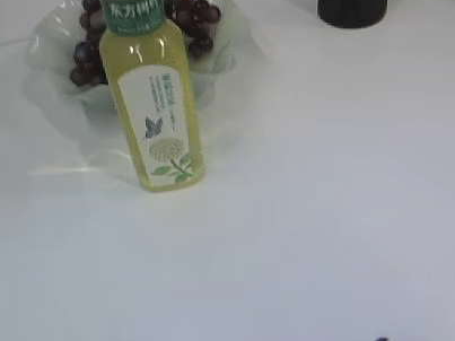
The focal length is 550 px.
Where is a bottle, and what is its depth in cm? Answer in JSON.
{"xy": [142, 45], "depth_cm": 38.6}
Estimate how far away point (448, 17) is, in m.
0.636
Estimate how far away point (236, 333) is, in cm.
39.8
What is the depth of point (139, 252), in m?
0.450
